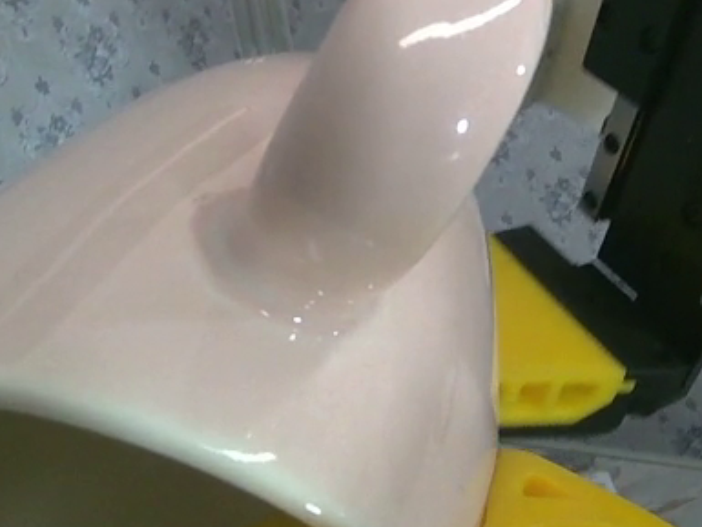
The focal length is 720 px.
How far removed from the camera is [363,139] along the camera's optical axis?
67 mm

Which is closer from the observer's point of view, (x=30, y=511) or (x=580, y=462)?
(x=30, y=511)

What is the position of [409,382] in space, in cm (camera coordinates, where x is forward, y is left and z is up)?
(7.5, -0.6, -1.2)

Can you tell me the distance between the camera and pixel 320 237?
0.235 ft

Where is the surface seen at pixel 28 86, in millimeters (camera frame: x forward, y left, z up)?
(579, 247, 137)

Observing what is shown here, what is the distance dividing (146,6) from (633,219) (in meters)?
0.593

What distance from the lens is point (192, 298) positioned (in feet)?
0.226

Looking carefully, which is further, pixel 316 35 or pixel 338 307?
pixel 316 35

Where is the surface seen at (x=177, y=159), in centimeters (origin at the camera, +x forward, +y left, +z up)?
(8.3, 1.9, 1.2)

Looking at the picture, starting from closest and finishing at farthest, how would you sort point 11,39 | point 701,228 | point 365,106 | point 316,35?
point 365,106 → point 701,228 → point 11,39 → point 316,35

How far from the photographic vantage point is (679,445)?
0.702 metres

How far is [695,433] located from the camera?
0.688 metres

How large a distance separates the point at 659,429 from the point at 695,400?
0.053 m

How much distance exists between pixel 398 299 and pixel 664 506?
1.942ft

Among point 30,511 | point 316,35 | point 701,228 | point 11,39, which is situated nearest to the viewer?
point 30,511

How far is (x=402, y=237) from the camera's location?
7.1cm

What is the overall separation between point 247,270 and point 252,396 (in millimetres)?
14

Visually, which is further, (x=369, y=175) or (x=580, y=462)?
(x=580, y=462)

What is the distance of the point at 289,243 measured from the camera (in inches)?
2.86

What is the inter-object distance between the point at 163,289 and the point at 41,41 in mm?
590

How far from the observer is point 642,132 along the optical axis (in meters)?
0.176

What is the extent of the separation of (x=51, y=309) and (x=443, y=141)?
0.124ft

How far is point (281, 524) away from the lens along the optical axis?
0.241 feet
